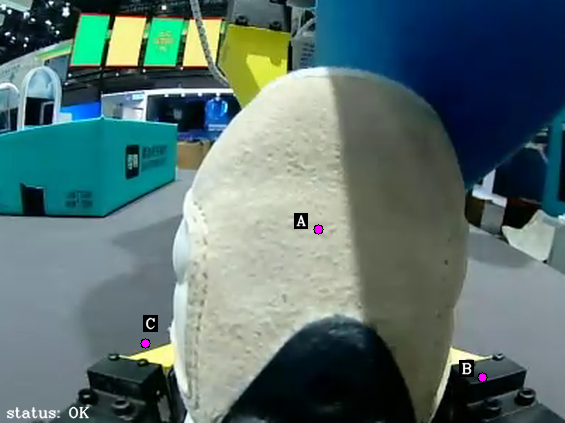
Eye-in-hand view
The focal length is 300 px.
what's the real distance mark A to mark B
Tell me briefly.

Just about 2.5 inches.

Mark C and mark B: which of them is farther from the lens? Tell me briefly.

Farther: mark C

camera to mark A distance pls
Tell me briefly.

Around 2.0 inches.

